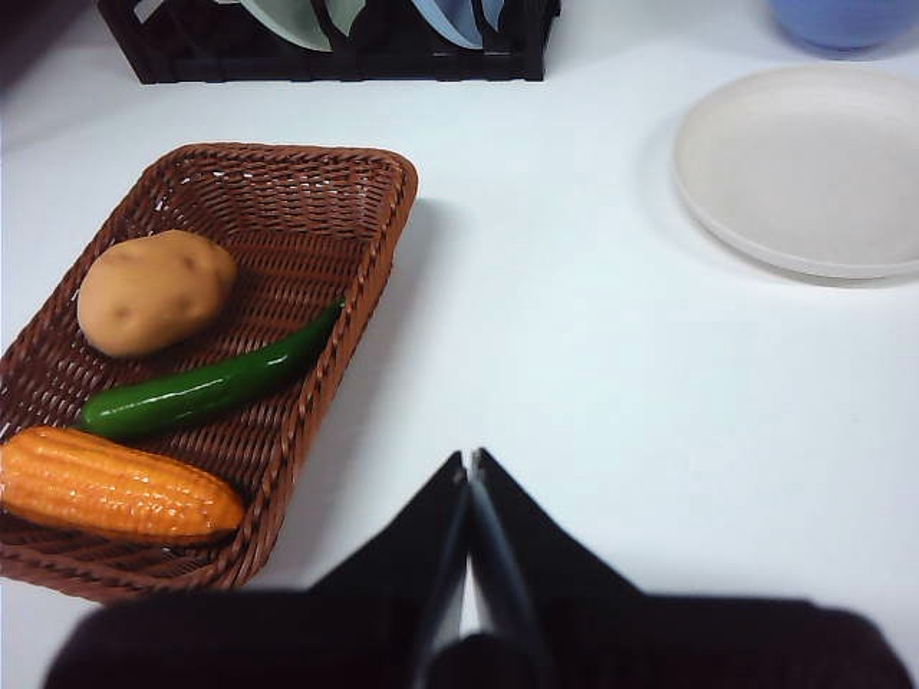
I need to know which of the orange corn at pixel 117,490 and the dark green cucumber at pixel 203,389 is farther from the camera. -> the dark green cucumber
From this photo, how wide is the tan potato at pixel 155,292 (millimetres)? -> 61 millimetres
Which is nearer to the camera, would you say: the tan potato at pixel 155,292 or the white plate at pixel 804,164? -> the tan potato
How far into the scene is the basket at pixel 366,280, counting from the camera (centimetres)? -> 34.8 centimetres
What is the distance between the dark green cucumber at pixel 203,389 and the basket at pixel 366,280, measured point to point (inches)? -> 4.1 inches
